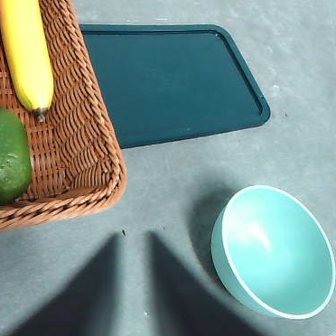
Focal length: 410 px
range to the wicker basket located at (101, 154) from gripper tips: 9 in
the banana located at (22, 17) lateral side relative to the gripper: left
Vertical direction from the tool axis to the banana located at (22, 17) in wrist view: up
remaining gripper advance to the banana located at (22, 17): 12 in
